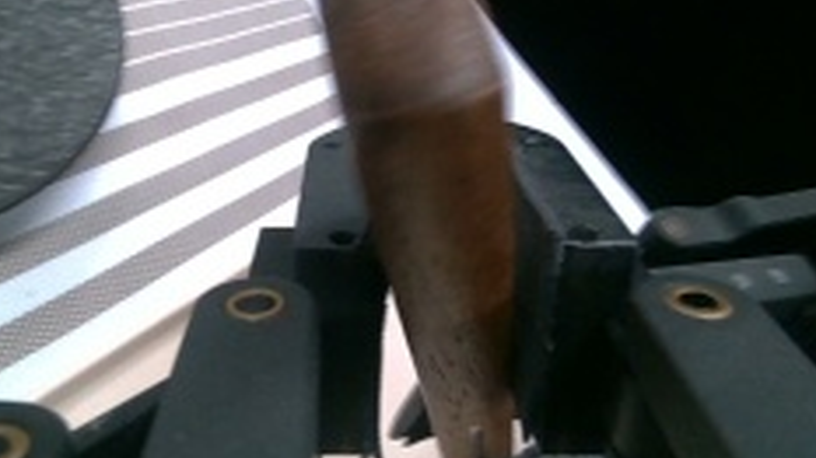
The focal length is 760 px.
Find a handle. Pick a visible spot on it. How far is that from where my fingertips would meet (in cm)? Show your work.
Where the fingertips would meet: at (417, 191), depth ≈ 11.2 cm
Handle: at (418, 82), depth ≈ 6.3 cm
Ahead = object depth - fingertip depth = 6.3 - 11.2 = -4.9 cm
Right of the fingertips ≈ -0.4 cm
Down from the fingertips ≈ -1.0 cm
Total distance = sqrt(ahead^2 + right^2 + down^2) = sqrt((-4.9)^2 + (-0.4)^2 + (-1.0)^2) = 5.0 cm
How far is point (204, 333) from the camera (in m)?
0.069
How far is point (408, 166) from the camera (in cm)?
6.8
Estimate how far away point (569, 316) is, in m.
0.077
